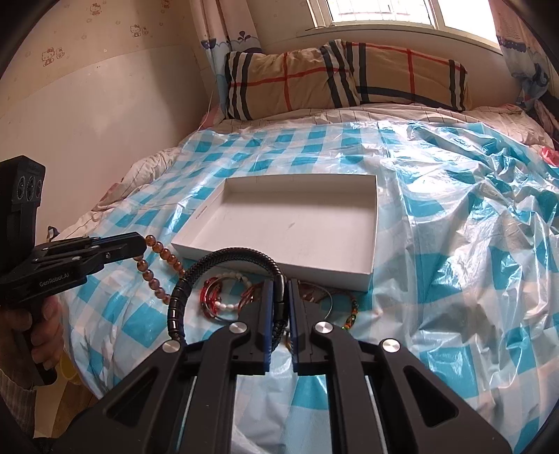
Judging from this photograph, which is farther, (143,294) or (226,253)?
(143,294)

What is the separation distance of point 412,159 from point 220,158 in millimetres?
555

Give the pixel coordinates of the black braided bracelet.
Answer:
[224,258]

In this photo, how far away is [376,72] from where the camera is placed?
65.7 cm

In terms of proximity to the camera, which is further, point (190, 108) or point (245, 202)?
point (190, 108)

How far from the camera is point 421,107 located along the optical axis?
0.554 meters

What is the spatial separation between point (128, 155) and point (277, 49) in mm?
913

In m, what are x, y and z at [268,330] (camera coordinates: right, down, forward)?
(-0.005, 0.037, 0.076)

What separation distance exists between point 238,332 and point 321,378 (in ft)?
0.404

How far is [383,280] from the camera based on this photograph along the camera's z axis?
208 mm

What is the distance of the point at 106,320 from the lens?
0.758ft

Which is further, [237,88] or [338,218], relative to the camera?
[237,88]

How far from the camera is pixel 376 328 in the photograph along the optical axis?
176 millimetres

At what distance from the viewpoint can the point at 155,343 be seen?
189 mm

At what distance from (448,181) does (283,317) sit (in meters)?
0.363

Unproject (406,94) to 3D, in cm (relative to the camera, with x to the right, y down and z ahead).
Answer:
(52.7, -58.6, 64.2)

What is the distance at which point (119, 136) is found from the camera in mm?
679

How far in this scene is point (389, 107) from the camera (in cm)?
63.8
